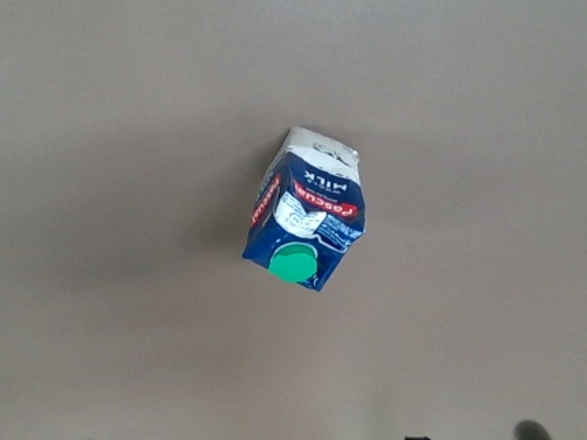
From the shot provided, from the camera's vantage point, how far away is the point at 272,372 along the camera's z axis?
0.635 m

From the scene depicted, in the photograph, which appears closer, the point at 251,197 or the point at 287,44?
the point at 287,44

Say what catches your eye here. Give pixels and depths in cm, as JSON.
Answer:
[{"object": "milk", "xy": [305, 209], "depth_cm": 36.6}]

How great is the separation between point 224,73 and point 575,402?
0.583 m

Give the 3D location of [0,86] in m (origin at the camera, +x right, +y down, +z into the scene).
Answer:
(-0.290, -0.132, 0.524)

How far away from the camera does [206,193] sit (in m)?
0.564

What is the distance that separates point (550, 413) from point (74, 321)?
60.4 cm

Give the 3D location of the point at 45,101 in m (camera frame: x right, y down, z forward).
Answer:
(-0.248, -0.118, 0.529)

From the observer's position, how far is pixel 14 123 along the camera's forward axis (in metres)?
0.535

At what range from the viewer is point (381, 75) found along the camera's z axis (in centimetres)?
53.0

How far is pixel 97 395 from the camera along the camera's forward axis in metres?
0.640

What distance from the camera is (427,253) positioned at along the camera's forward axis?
0.591 meters

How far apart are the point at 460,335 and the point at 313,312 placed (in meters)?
0.179

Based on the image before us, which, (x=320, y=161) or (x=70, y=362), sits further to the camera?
(x=70, y=362)

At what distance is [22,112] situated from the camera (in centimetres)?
53.2

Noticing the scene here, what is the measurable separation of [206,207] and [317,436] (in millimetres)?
334

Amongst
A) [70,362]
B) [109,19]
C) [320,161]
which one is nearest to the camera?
[320,161]

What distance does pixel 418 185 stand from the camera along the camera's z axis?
1.856 ft
